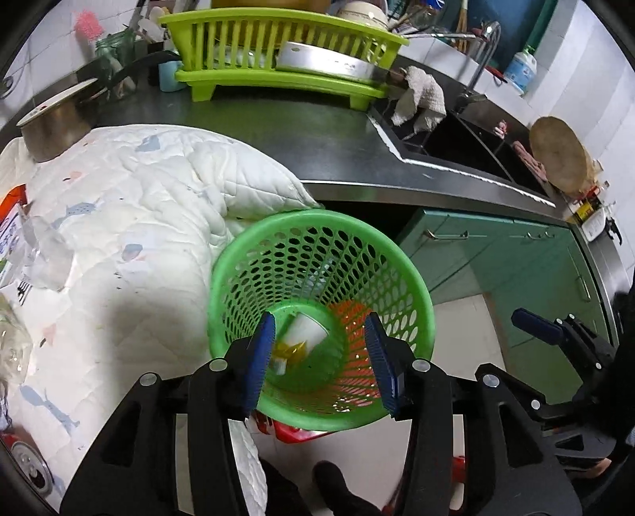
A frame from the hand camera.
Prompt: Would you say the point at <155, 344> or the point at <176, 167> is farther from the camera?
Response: point at <176, 167>

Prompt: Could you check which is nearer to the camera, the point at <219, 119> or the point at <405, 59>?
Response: point at <219, 119>

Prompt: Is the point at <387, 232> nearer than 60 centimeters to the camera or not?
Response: yes

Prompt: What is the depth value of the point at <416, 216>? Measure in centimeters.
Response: 38.9

